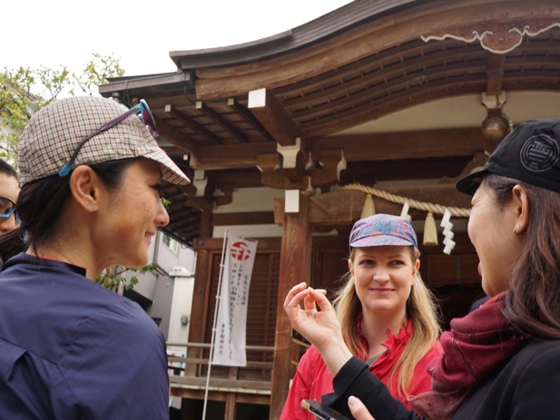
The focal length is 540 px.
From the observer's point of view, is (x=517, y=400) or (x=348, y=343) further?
(x=348, y=343)

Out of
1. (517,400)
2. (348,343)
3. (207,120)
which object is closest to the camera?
(517,400)

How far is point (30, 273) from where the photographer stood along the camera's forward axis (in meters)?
1.26

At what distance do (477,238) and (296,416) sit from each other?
147cm

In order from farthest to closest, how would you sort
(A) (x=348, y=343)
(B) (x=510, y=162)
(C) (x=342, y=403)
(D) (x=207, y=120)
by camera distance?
(D) (x=207, y=120) → (A) (x=348, y=343) → (C) (x=342, y=403) → (B) (x=510, y=162)

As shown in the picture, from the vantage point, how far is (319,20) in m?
6.34

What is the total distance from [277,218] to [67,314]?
653cm

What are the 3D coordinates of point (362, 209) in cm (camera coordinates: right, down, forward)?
(110, -1, 717)

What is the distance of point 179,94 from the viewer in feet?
22.8

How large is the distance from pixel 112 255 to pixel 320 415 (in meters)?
0.81

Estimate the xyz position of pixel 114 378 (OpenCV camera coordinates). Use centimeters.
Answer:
(-33, 34, 109)

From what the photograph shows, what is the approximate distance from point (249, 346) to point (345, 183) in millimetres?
3094

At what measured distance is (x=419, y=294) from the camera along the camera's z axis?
9.22ft

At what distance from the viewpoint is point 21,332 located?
1133 millimetres

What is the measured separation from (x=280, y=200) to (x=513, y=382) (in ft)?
21.6

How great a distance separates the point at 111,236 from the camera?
1442 mm

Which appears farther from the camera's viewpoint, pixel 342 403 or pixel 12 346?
pixel 342 403

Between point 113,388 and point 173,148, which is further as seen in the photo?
point 173,148

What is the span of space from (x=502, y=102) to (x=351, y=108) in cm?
189

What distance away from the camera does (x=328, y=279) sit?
9.49 metres

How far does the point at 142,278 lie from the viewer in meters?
18.5

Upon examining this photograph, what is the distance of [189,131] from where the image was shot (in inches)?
311

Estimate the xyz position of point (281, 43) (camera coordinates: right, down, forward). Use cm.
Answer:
(2, -200, 651)
